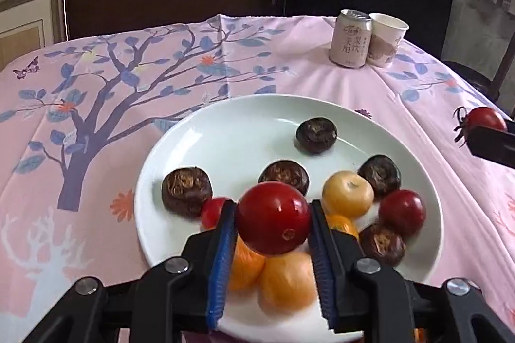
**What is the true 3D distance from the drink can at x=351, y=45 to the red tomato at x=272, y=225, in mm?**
Around 429 millimeters.

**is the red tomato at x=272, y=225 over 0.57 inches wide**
Yes.

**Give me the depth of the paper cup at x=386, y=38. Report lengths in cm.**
Around 47.0 centimeters.

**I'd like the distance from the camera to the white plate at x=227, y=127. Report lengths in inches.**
Around 12.1 inches.

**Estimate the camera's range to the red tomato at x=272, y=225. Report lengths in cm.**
Around 10.3 centimeters.

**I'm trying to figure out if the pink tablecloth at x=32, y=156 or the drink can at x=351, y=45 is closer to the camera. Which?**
The pink tablecloth.

